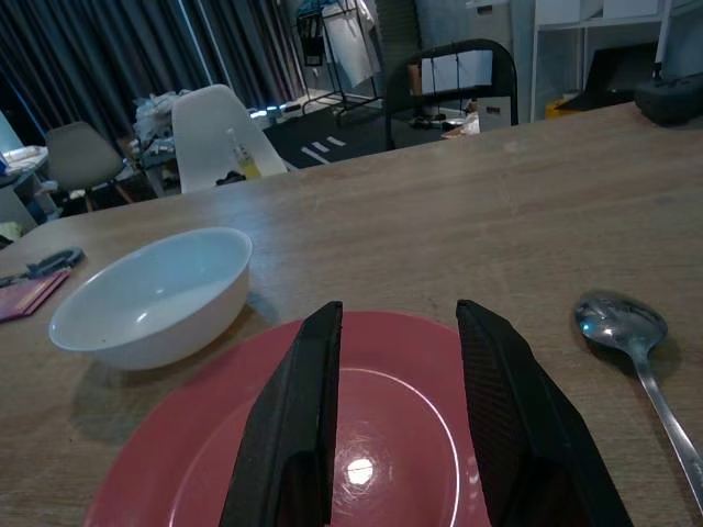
Between point (399, 293) and the silver spoon at (632, 342), which is nearer the lens?
the silver spoon at (632, 342)
Check the photo: how much farther is point (654, 493) than point (271, 425)? A rough figure will do. Say it as you would aloud.
four inches
Looking at this photo, is point (60, 488) or point (522, 225) farther from where the picture was taken?
point (522, 225)
Tell me how far into the scene point (503, 143) sits, measured from the camera. A rough figure will do. Say it as you would aloud.
twenty-two inches
What's the range from the camera to point (165, 467)? A rough figure will do. Say it as you would aloud.
nine inches
In the actual world, the silver spoon at (632, 342) is how far from point (165, 467)? A rough figure will do. Say it as you would aloud.
ten inches
In the actual world, point (522, 225) is how far from point (399, 293)? A rough figure will do. Say it as you would aloud.
five inches
